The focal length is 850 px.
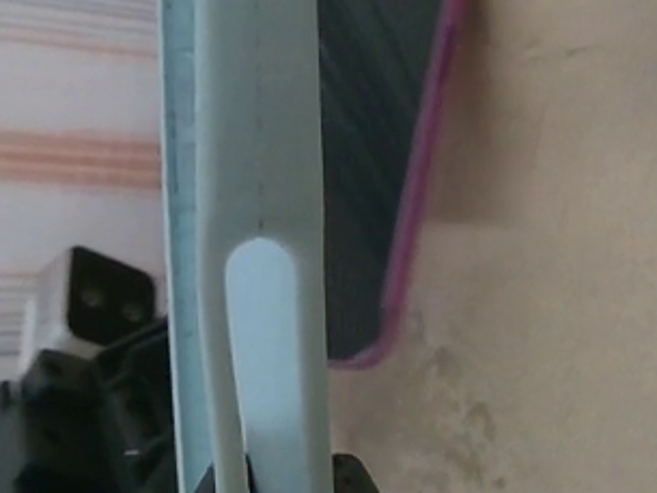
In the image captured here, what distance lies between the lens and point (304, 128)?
0.074 metres

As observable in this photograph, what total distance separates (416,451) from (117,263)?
0.130 meters

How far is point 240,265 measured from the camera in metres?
0.074

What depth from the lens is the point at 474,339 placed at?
265 mm

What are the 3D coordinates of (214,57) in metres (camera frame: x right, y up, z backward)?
(-0.010, 0.017, -0.074)

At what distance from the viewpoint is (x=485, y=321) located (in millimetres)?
261

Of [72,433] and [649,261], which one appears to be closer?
[649,261]

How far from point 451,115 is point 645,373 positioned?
0.354ft

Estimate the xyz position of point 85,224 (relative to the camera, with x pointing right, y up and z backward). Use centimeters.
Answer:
(-15.2, 1.4, -52.1)

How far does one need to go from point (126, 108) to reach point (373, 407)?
0.297 metres

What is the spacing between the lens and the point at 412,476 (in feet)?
0.964

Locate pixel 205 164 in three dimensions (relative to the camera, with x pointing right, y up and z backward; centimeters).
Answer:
(-1.1, 0.7, -7.4)

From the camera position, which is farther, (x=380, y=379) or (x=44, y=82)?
(x=44, y=82)

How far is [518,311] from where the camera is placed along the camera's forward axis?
9.76 inches

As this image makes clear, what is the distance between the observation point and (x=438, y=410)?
11.09 inches

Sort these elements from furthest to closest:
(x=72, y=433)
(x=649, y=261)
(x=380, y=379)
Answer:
(x=380, y=379) > (x=72, y=433) > (x=649, y=261)

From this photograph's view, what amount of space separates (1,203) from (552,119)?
1.205 feet

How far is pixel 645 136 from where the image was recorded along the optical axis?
0.208 meters

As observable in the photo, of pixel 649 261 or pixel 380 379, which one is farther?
pixel 380 379

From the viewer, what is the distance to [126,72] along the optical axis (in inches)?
20.90

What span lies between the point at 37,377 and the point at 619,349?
166 mm

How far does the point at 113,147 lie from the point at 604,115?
372mm

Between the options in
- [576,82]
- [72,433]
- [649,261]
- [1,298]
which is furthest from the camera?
[1,298]
